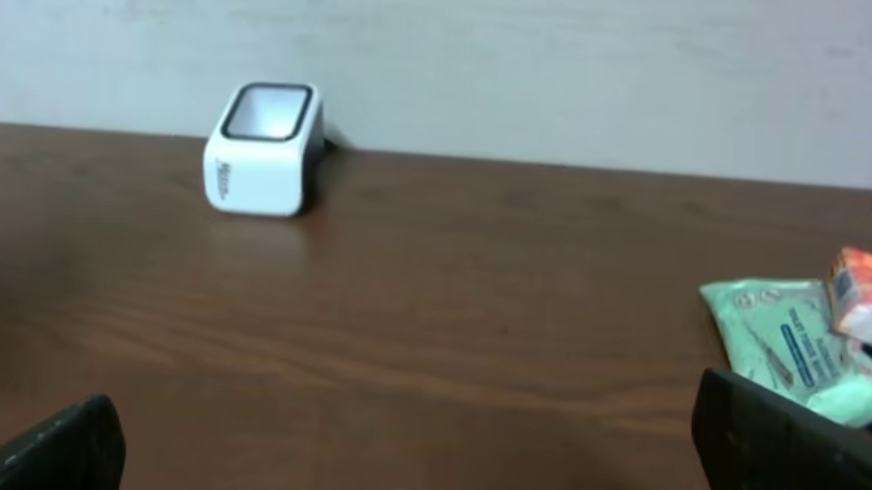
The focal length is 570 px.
**Question:** remaining fingertip advance to the green packet at (785,347)?
**Answer:** Along the tool axis, the green packet at (785,347) sits beyond the tool tip by 7.7 in.

**Question:** lateral delta fingertips to the green packet at (785,347)
**Answer:** The lateral offset of the green packet at (785,347) from the gripper fingertips is 8.9 in right.

